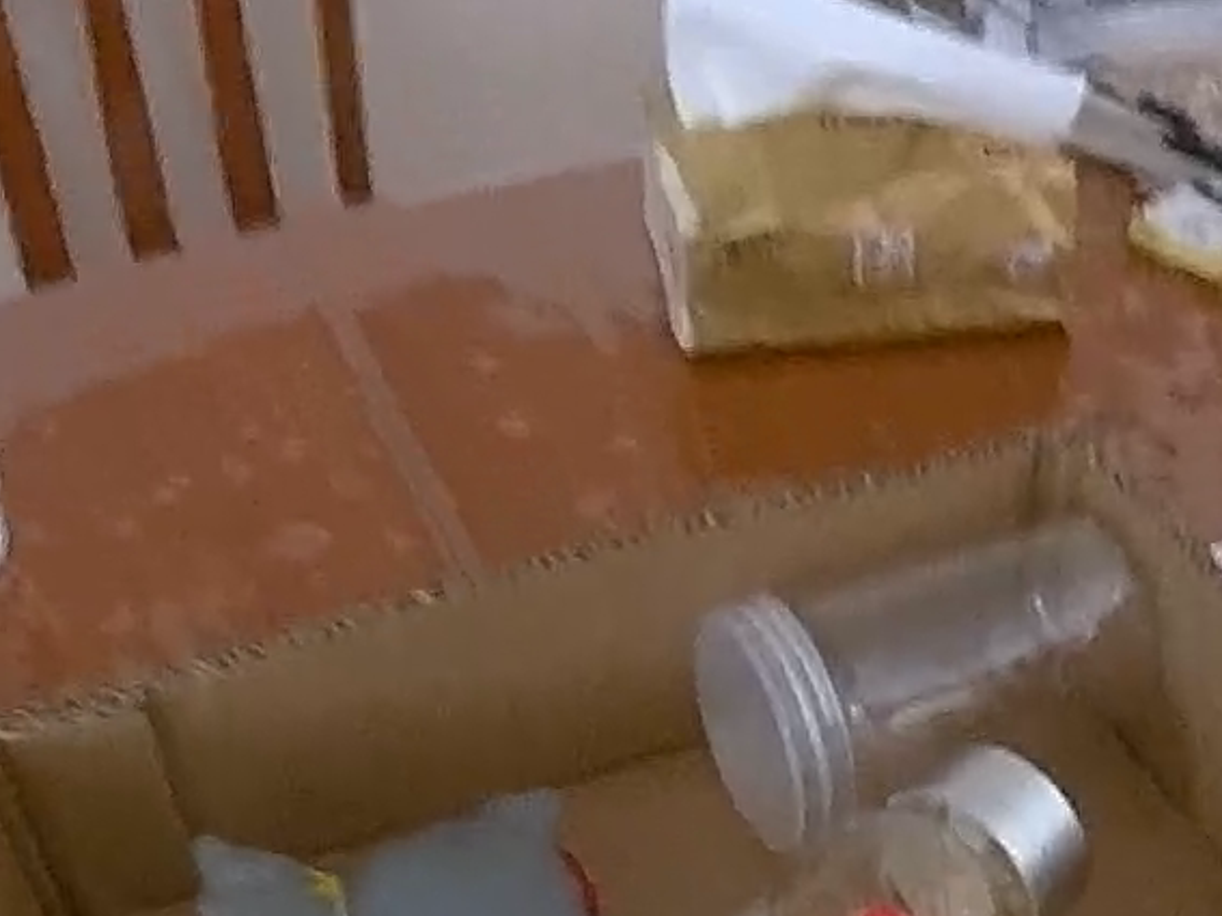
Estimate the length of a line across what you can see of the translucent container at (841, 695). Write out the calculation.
True size: about 8.3 cm
Opposite edges: (707, 740), (1085, 645)
Apparent size = sqrt((1085 - 707)^2 + (740 - 645)^2) = 390 px
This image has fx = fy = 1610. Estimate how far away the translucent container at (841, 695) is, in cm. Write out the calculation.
Depth = focal length * true size / apparent size = 1610 * 8.3 / 390 = 34.3 cm
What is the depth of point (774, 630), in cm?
31.7
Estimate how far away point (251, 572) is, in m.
0.445
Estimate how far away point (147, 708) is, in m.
0.307
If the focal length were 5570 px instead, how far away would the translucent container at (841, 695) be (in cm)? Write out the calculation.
Depth = focal length * true size / apparent size = 5570 * 8.3 / 390 = 118.5 cm
